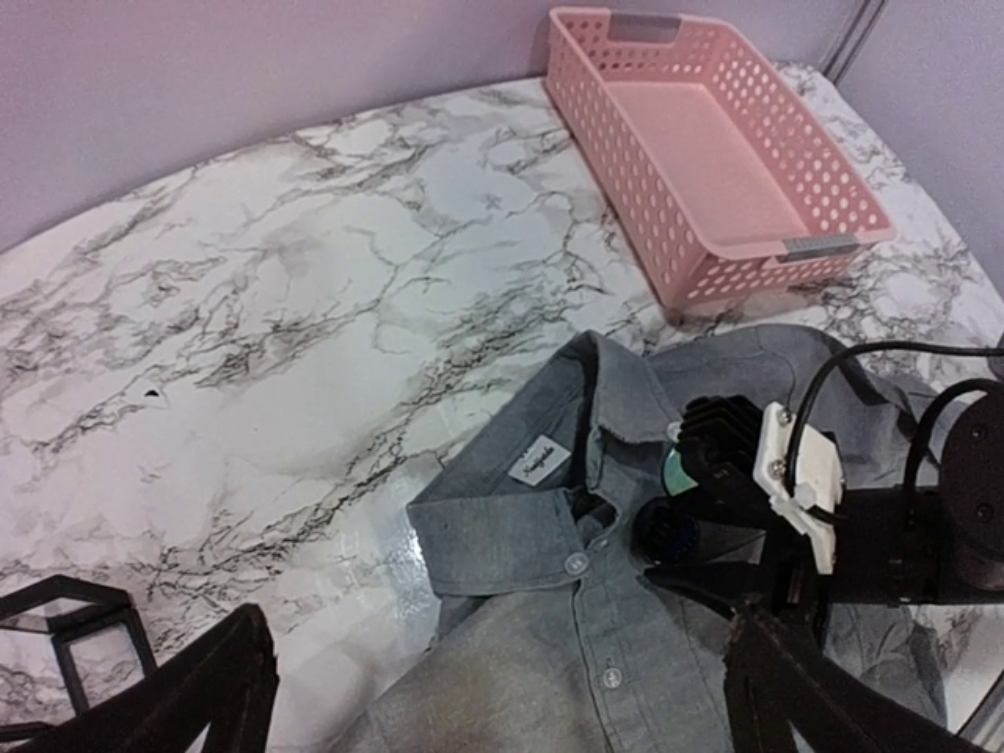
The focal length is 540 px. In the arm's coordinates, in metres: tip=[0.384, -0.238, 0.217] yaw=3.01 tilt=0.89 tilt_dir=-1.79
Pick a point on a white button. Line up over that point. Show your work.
White button: at (576, 563)
Spot straight below the gripper: (460, 624)
Error right in the image: about 0.054 m
Error up in the image: about 0.029 m
Image right, in the arm's axes = (cos(yaw), sin(yaw)) = (cos(3.01), sin(3.01)) = (-0.991, 0.131)
Image up, in the arm's axes = (-sin(yaw), cos(yaw)) = (-0.131, -0.991)
Move = error right * image right + error up * image up = 0.054 * (-0.991, 0.131) + 0.029 * (-0.131, -0.991) = (-0.057, -0.022) m
New position = tip + move = (0.384, -0.238) + (-0.057, -0.022) = (0.327, -0.260) m
Distance to move = sqrt((-0.057)^2 + (-0.022)^2) = 0.061 m
Lined up before the move (within 0.02 m)? 0.061 >= 0.02, so no
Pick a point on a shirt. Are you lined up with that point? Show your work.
Shirt: at (559, 654)
Spot straight below the gripper: (460, 624)
Error right in the image: about 0.052 m
Error up in the image: about -0.017 m
Image right, in the arm's axes = (cos(yaw), sin(yaw)) = (cos(3.01), sin(3.01)) = (-0.991, 0.131)
Image up, in the arm's axes = (-sin(yaw), cos(yaw)) = (-0.131, -0.991)
Move = error right * image right + error up * image up = 0.052 * (-0.991, 0.131) + (-0.017) * (-0.131, -0.991) = (-0.049, 0.024) m
New position = tip + move = (0.384, -0.238) + (-0.049, 0.024) = (0.335, -0.214) m
Distance to move = sqrt((-0.049)^2 + 0.024^2) = 0.055 m
Lined up (within 0.02 m)? 0.055 >= 0.02, so no
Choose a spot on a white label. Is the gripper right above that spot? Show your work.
White label: at (542, 458)
Spot straight below the gripper: (460, 624)
Error right in the image: about 0.048 m
Error up in the image: about 0.096 m
Image right, in the arm's axes = (cos(yaw), sin(yaw)) = (cos(3.01), sin(3.01)) = (-0.991, 0.131)
Image up, in the arm's axes = (-sin(yaw), cos(yaw)) = (-0.131, -0.991)
Move = error right * image right + error up * image up = 0.048 * (-0.991, 0.131) + 0.096 * (-0.131, -0.991) = (-0.060, -0.089) m
New position = tip + move = (0.384, -0.238) + (-0.060, -0.089) = (0.324, -0.327) m
Distance to move = sqrt((-0.060)^2 + (-0.089)^2) = 0.107 m
Lined up (within 0.02 m)? 0.107 >= 0.02, so no
